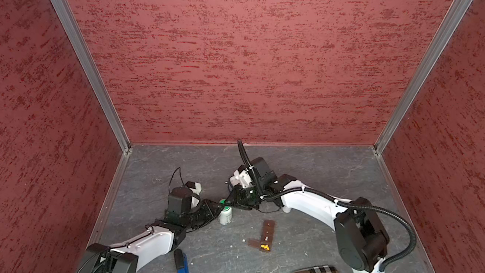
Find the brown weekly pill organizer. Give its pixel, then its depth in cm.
(264, 244), 92.6 cm
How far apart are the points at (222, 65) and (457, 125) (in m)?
0.79
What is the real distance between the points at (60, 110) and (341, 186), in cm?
104.7
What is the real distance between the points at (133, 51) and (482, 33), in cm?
106.7
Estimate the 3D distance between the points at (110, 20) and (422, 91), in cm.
112.0
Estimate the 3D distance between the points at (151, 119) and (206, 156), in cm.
29.2
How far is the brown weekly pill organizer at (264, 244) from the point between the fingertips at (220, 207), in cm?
20.2
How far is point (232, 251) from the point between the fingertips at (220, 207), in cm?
15.9
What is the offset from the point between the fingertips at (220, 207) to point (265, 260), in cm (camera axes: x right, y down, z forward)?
15.2, 18.0, -0.7
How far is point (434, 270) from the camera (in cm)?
92.5
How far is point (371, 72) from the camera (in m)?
0.98
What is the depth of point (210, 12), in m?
0.82
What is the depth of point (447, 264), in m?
0.87
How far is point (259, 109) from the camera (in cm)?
110.8
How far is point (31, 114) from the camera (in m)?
0.71
